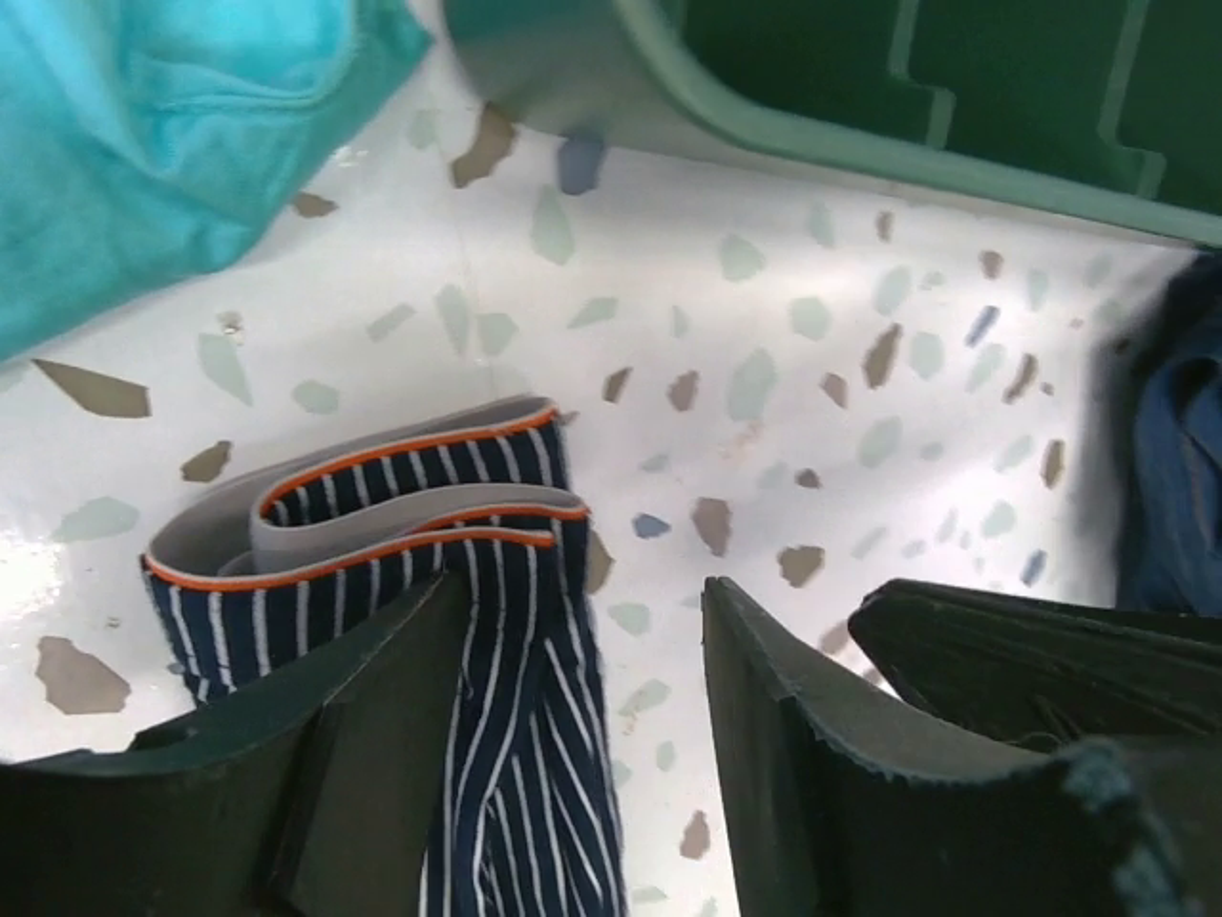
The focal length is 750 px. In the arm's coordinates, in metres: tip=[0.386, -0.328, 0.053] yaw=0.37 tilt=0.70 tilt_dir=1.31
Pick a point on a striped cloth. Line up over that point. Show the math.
Striped cloth: at (302, 545)
Spot straight below the gripper: (566, 572)
Error right in the picture ~ -0.049 m
Error up in the picture ~ 0.012 m
Picture right, in the arm's axes = (cos(yaw), sin(yaw)) = (cos(0.37), sin(0.37)) = (0.932, 0.362)
Picture up, in the arm's axes = (-sin(yaw), cos(yaw)) = (-0.362, 0.932)
Move = error right * picture right + error up * picture up = -0.049 * (0.932, 0.362) + 0.012 * (-0.362, 0.932) = (-0.050, -0.007) m
Target = tip + move = (0.386, -0.328) + (-0.050, -0.007) = (0.336, -0.335) m
Length of the move = sqrt((-0.050)**2 + (-0.007)**2) = 0.050 m
Lined up before moving (within 0.02 m)? 0.050 >= 0.02, so no
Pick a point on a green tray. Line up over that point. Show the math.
Green tray: at (1054, 106)
Spot straight below the gripper: (566, 572)
Error right in the picture ~ 0.099 m
Error up in the picture ~ 0.093 m
Picture right, in the arm's axes = (cos(yaw), sin(yaw)) = (cos(0.37), sin(0.37)) = (0.932, 0.362)
Picture up, in the arm's axes = (-sin(yaw), cos(yaw)) = (-0.362, 0.932)
Move = error right * picture right + error up * picture up = 0.099 * (0.932, 0.362) + 0.093 * (-0.362, 0.932) = (0.059, 0.123) m
Target = tip + move = (0.386, -0.328) + (0.059, 0.123) = (0.445, -0.205) m
Length of the move = sqrt(0.059**2 + 0.123**2) = 0.136 m
Lined up before moving (within 0.02 m)? 0.136 >= 0.02, so no
